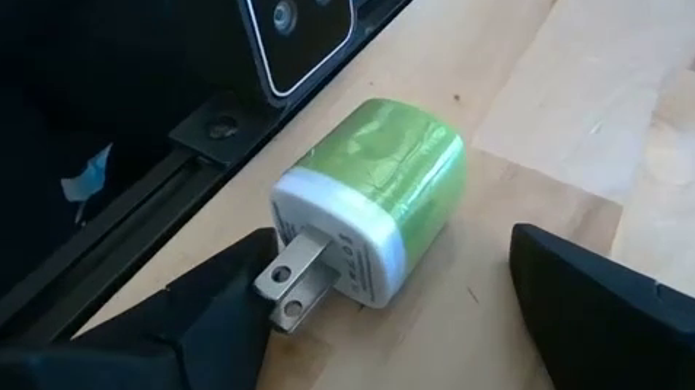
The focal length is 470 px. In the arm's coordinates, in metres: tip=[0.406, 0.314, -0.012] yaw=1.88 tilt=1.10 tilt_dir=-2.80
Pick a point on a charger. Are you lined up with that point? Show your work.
Charger: at (367, 194)
Where the gripper would land if it went straight down: (405, 243)
Gap right in the image ≈ -0.007 m
Gap up in the image ≈ -0.009 m (measured parallel to the ground, though from here the point appears above the landing spot)
Image right, in the arm's axes = (cos(yaw), sin(yaw)) = (cos(1.88), sin(1.88)) = (-0.304, 0.953)
Image up, in the arm's axes = (-sin(yaw), cos(yaw)) = (-0.953, -0.304)
Move = gap right * image right + gap up * image up = -0.007 * (-0.304, 0.953) + (-0.009) * (-0.953, -0.304) = (0.011, -0.004) m
Target = tip + move = (0.406, 0.314) + (0.011, -0.004) = (0.417, 0.310) m
Distance to move = sqrt(0.011^2 + (-0.004)^2) = 0.012 m
Lined up (within 0.02 m)? 0.012 < 0.02, so yes
